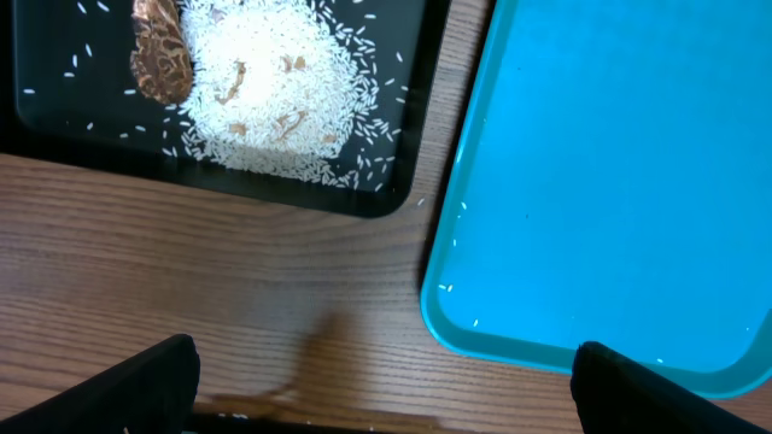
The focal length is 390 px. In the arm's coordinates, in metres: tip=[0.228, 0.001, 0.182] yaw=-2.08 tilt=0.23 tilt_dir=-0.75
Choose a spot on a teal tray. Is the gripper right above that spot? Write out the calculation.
Teal tray: at (604, 241)
Where the gripper would land: (371, 213)
Error right in the picture ≈ 0.176 m
Error up in the picture ≈ -0.029 m
Picture right, in the arm's axes = (cos(yaw), sin(yaw)) = (cos(-2.08), sin(-2.08)) = (-0.487, -0.873)
Picture up, in the arm's axes = (-sin(yaw), cos(yaw)) = (0.873, -0.487)
Move = error right × picture right + error up × picture up = 0.176 × (-0.487, -0.873) + (-0.029) × (0.873, -0.487) = (-0.111, -0.140) m
Target = tip + move = (0.228, 0.001) + (-0.111, -0.140) = (0.117, -0.139) m
Distance to move = √((-0.111)² + (-0.140)²) = 0.179 m
Lined up (within 0.02 m)? 0.179 ≥ 0.02, so no
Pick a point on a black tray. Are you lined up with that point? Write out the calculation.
Black tray: at (46, 116)
Where the gripper would land: (371, 213)
Error right in the picture ≈ -0.213 m
Error up in the picture ≈ 0.061 m
Picture right, in the arm's axes = (cos(yaw), sin(yaw)) = (cos(-2.08), sin(-2.08)) = (-0.487, -0.873)
Picture up, in the arm's axes = (-sin(yaw), cos(yaw)) = (0.873, -0.487)
Move = error right × picture right + error up × picture up = -0.213 × (-0.487, -0.873) + 0.061 × (0.873, -0.487) = (0.157, 0.156) m
Target = tip + move = (0.228, 0.001) + (0.157, 0.156) = (0.385, 0.157) m
Distance to move = √(0.157² + 0.156²) = 0.221 m
Lined up (within 0.02 m)? 0.221 ≥ 0.02, so no
